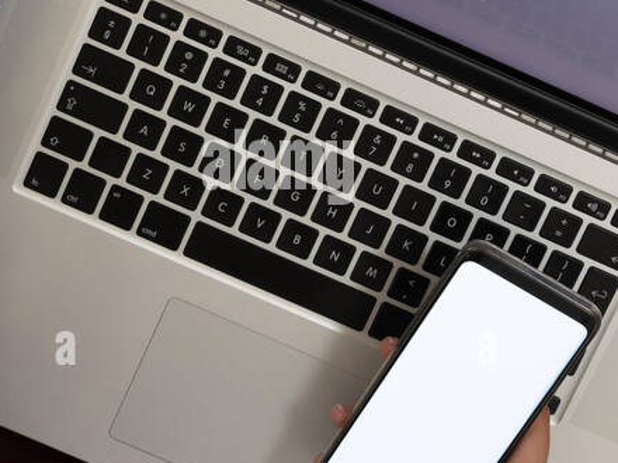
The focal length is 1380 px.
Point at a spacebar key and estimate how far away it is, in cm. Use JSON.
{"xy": [278, 277], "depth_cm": 61.3}
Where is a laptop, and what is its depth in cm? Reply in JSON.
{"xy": [368, 91], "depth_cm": 60.8}
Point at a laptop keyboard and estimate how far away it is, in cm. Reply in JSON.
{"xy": [301, 174], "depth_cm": 60.8}
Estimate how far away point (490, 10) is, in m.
0.578
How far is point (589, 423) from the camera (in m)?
0.620
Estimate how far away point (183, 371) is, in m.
0.621
